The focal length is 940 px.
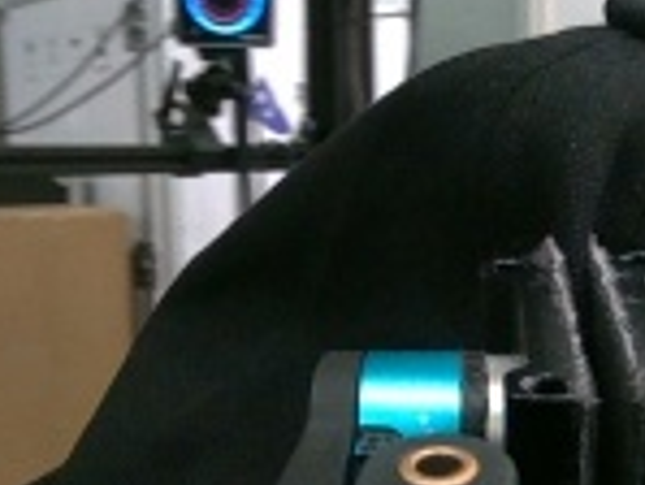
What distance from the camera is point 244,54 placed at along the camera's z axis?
4.321ft

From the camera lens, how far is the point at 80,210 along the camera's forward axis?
6.412 feet

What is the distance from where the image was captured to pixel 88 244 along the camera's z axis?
1.91 m

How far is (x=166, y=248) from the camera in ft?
6.60

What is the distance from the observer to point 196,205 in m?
2.00

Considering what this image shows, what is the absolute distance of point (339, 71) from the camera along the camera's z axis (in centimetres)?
142.7

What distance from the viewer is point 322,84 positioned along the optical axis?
143.7cm

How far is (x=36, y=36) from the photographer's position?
2.35m
